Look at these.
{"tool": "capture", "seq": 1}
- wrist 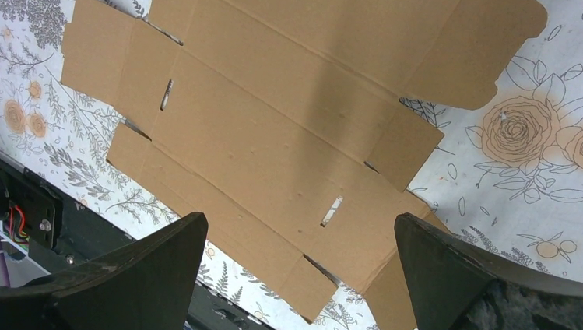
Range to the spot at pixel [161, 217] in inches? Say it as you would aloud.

Thirteen inches.

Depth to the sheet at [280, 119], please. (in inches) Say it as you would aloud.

Ten inches.

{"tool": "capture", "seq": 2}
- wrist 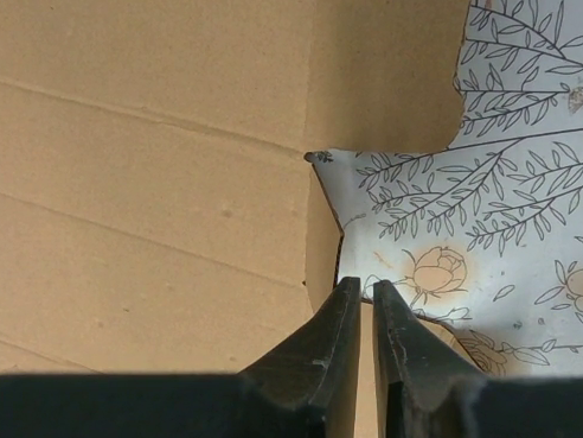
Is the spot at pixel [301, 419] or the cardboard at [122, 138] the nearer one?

The spot at pixel [301, 419].

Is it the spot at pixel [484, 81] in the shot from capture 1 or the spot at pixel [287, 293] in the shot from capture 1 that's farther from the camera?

The spot at pixel [287, 293] in the shot from capture 1.

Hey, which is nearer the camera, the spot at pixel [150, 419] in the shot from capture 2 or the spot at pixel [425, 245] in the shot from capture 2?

The spot at pixel [150, 419] in the shot from capture 2.

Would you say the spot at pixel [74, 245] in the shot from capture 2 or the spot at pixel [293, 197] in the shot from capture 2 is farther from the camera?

The spot at pixel [74, 245] in the shot from capture 2.

